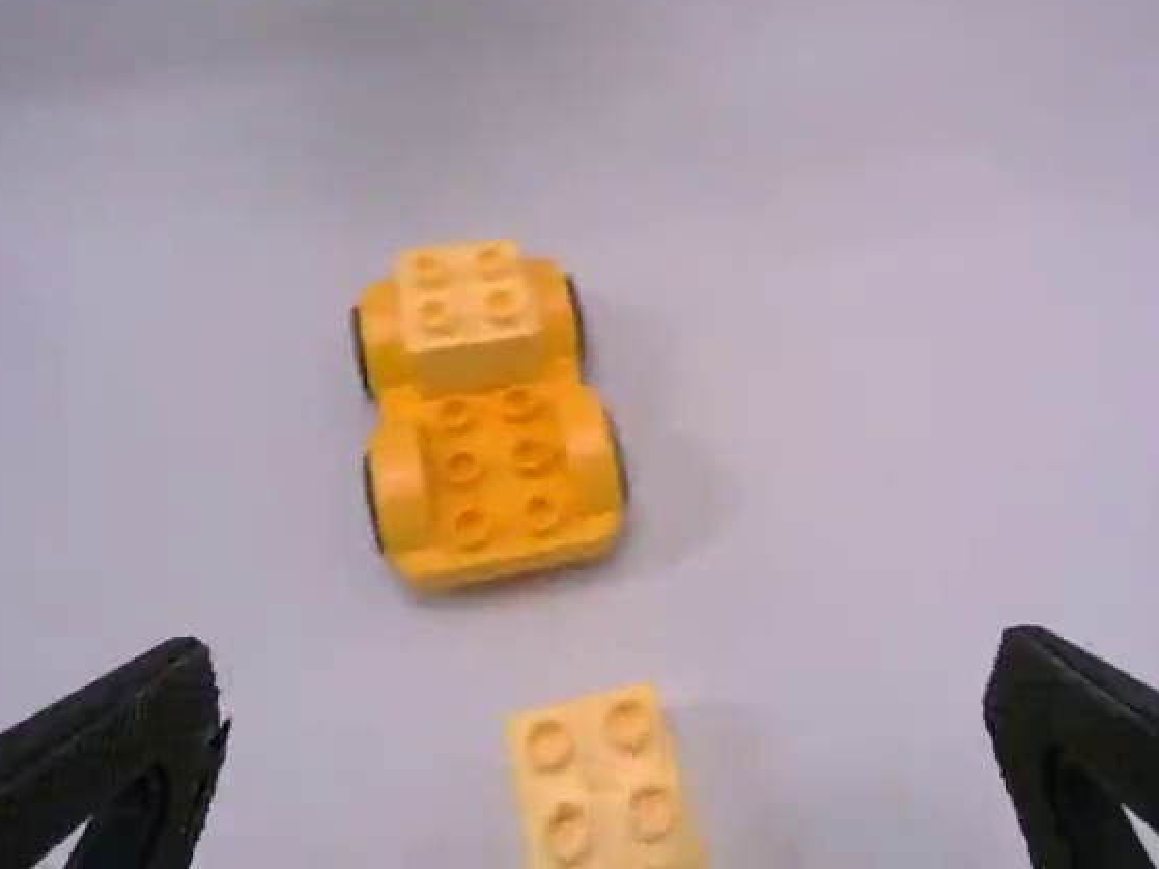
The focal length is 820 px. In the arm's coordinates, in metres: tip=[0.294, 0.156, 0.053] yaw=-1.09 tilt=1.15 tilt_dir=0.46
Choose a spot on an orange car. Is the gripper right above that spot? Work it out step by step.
Orange car: at (500, 475)
Where the gripper would land: (594, 818)
Gap right in the image ≈ -0.022 m
Gap up in the image ≈ 0.075 m
Image right, in the arm's axes = (cos(yaw), sin(yaw)) = (cos(-1.09), sin(-1.09)) = (0.462, -0.887)
Image up, in the arm's axes = (-sin(yaw), cos(yaw)) = (0.887, 0.462)
Move = gap right × image right + gap up × image up = -0.022 × (0.462, -0.887) + 0.075 × (0.887, 0.462) = (0.056, 0.054) m
Goal = tip + move = (0.294, 0.156) + (0.056, 0.054) = (0.350, 0.210) m
Length of the move = √(0.056² + 0.054²) = 0.078 m
Lined up (within 0.02 m)? 0.078 ≥ 0.02, so no
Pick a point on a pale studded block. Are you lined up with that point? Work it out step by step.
Pale studded block: at (469, 366)
Where the gripper would land: (594, 818)
Gap right in the image ≈ -0.030 m
Gap up in the image ≈ 0.099 m
Image right, in the arm's axes = (cos(yaw), sin(yaw)) = (cos(-1.09), sin(-1.09)) = (0.462, -0.887)
Image up, in the arm's axes = (-sin(yaw), cos(yaw)) = (0.887, 0.462)
Move = gap right × image right + gap up × image up = -0.030 × (0.462, -0.887) + 0.099 × (0.887, 0.462) = (0.074, 0.072) m
Goal = tip + move = (0.294, 0.156) + (0.074, 0.072) = (0.368, 0.228) m
Length of the move = √(0.074² + 0.072²) = 0.103 m
Lined up (within 0.02 m)? 0.103 ≥ 0.02, so no
